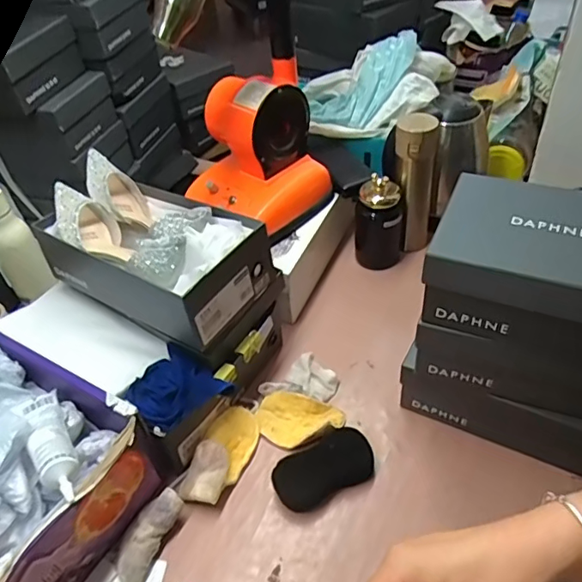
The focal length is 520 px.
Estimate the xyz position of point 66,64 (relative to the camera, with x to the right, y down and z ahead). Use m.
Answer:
(-0.385, -0.387, 0.898)

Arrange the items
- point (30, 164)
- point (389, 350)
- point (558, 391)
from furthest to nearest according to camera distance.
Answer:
point (30, 164), point (389, 350), point (558, 391)

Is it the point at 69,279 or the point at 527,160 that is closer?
the point at 69,279

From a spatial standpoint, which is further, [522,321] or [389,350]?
[389,350]

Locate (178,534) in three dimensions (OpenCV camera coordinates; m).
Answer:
(-0.133, 0.289, 0.623)

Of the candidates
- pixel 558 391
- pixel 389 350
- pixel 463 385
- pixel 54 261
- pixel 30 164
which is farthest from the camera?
pixel 30 164

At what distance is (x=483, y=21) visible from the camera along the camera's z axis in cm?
110.1

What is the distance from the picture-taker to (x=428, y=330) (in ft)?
1.902

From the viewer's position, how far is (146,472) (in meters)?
0.622

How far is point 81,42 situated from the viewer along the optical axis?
90.2 cm

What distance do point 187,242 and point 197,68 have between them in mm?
850

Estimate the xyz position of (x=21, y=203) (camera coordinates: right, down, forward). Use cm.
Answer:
(-51.0, -16.5, 99.1)

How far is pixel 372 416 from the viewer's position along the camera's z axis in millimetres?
716

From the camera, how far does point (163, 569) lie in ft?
1.979

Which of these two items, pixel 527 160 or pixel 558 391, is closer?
pixel 558 391

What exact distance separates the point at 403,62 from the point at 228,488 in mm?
797

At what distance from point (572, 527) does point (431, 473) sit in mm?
361

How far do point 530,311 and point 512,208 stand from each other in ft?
0.374

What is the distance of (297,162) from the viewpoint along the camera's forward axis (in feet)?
2.881

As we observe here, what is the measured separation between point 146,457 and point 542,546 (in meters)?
0.447

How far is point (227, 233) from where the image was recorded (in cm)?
63.3

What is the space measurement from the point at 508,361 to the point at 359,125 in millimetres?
565

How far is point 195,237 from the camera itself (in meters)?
0.642
